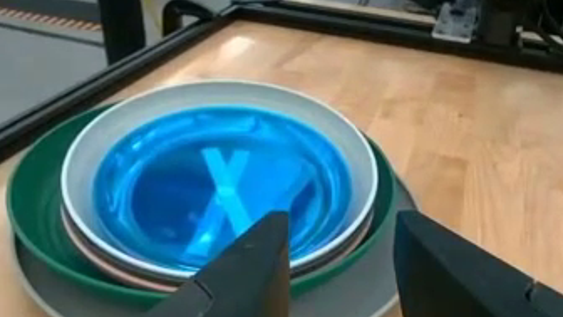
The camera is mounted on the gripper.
Query: How much higher or lower than the tool line is the large grey plate @ column 79, row 307, as seen by the wrist camera?
Result: down: 119 mm
Query: The dark green plate @ column 29, row 203: nearer than 200 mm to the end effector's fingertips?
Result: no
Query: Is the translucent bright blue plate @ column 188, row 187 at a distance of less than 400 mm from the tips of the gripper fingers?
Result: yes
Query: Quick check: fingertips to the large grey plate @ column 79, row 307, along the approach axis, how far?
Result: 141 mm
Query: Where does the large grey plate @ column 79, row 307 sit laterally compared with the fingertips?
Result: left: 122 mm
